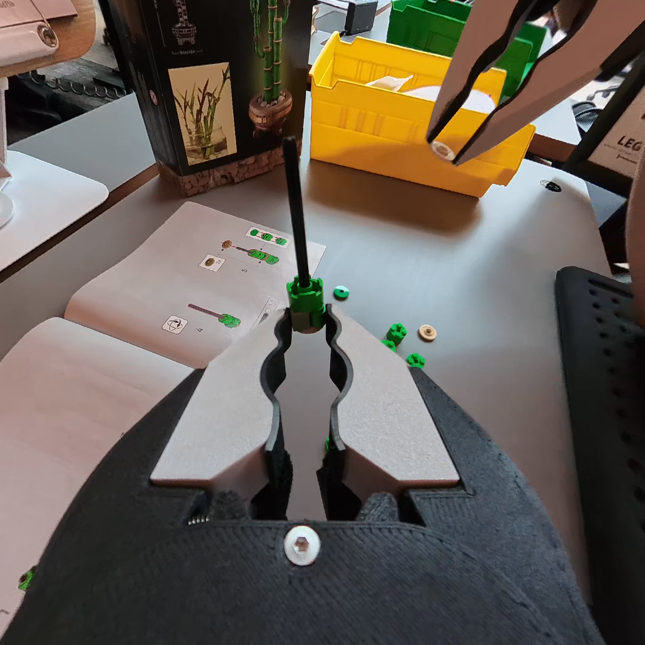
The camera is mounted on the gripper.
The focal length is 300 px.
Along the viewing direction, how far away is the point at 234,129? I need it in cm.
Approx. 35.3 centimetres.
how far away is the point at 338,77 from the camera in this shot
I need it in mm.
Approx. 536 millimetres.
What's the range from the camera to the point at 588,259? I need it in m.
Approx. 0.418 metres.
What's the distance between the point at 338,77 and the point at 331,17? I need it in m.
Approx. 0.601 metres.
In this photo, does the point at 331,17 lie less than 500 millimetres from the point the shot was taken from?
No.
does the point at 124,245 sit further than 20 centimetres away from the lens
Yes.
